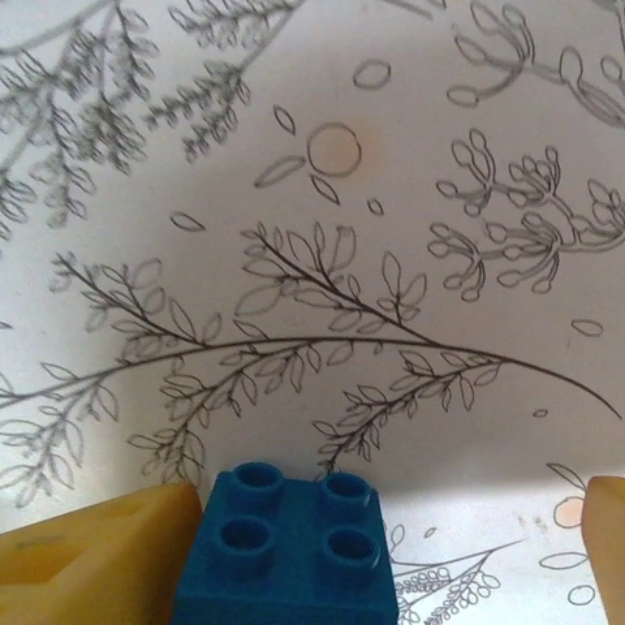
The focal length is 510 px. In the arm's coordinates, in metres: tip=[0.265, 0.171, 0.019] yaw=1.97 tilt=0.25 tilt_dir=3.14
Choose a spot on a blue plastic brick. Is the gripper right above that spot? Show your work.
Blue plastic brick: pixel (287, 552)
Going straight down, the gripper lands at: (394, 505)
Gap right in the image: about -0.018 m
Gap up in the image: about 0.001 m
Image right, in the arm's axes = (cos(yaw), sin(yaw)) = (cos(1.97), sin(1.97)) = (-0.389, 0.921)
Image up, in the arm's axes = (-sin(yaw), cos(yaw)) = (-0.921, -0.389)
Move = gap right * image right + gap up * image up = -0.018 * (-0.389, 0.921) + 0.001 * (-0.921, -0.389) = (0.006, -0.017) m
Goal = tip + move = (0.265, 0.171) + (0.006, -0.017) = (0.271, 0.154) m
Distance to move = sqrt(0.006^2 + (-0.017)^2) = 0.018 m
Lined up (within 0.02 m)? 0.018 < 0.02, so yes
